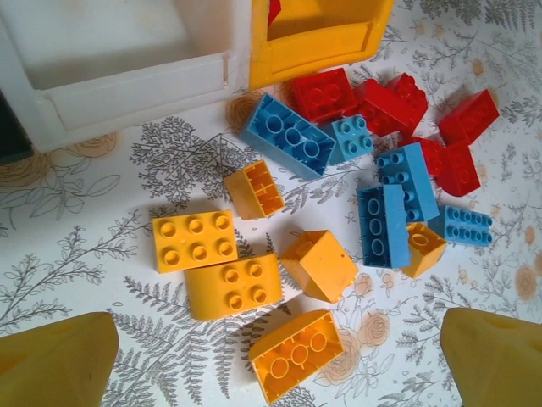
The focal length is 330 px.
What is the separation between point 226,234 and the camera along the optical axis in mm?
204

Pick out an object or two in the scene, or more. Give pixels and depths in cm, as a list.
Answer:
- long blue brick (286,136): 22.6 cm

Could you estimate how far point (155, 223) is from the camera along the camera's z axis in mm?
187

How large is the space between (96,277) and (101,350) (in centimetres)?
11.7

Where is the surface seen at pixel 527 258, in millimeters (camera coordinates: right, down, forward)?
(290, 62, 373)

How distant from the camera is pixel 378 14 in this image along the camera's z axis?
236 millimetres

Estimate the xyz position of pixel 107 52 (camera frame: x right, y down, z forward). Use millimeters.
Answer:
(-102, -93, 200)

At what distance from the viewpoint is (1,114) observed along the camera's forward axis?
13.9 centimetres

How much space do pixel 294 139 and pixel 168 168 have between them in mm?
88

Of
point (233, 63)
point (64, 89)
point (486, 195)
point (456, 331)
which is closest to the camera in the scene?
point (456, 331)

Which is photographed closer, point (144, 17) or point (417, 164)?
point (144, 17)

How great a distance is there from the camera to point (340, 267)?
224 mm

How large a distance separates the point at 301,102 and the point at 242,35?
70 millimetres

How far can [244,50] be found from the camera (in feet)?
0.61

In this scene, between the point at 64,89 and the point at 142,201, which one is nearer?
the point at 64,89

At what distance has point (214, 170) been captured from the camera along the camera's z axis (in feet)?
0.74

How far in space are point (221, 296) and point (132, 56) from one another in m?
0.16

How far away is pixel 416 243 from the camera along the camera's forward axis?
10.75 inches
